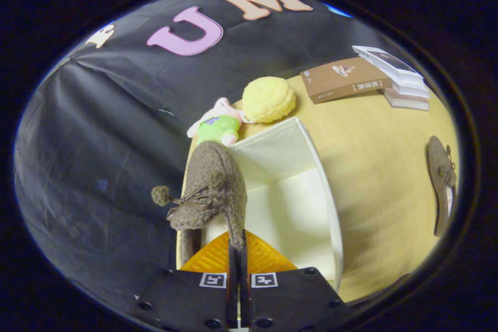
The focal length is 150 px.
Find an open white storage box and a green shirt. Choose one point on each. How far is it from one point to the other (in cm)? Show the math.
Open white storage box: at (306, 153), depth ≈ 22.1 cm
Green shirt: at (217, 125), depth ≈ 41.4 cm
Offset across the image ≈ 20.7 cm
Depth offset = 41.4 - 22.1 = 19.3 cm
Total distance = sqrt(offset across the image^2 + depth offset^2) = sqrt(20.7^2 + 19.3^2) = 28.3 cm
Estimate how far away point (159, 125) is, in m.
0.70
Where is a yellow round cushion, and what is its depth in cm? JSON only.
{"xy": [268, 98], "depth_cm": 33.5}
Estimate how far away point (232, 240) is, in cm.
11.4
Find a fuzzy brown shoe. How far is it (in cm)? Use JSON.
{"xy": [213, 186], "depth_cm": 13.0}
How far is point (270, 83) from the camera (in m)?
0.34
